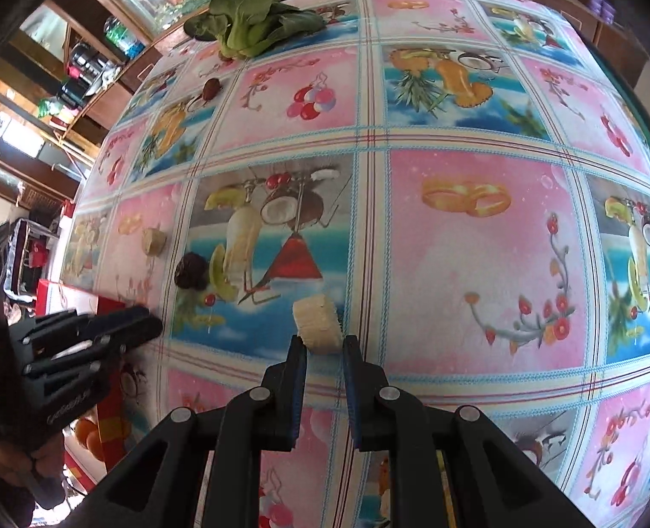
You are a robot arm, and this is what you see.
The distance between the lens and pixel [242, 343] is 14 cm.
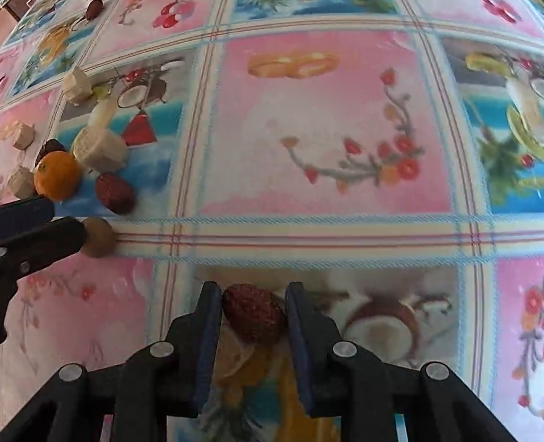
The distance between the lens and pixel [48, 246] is 11 cm.
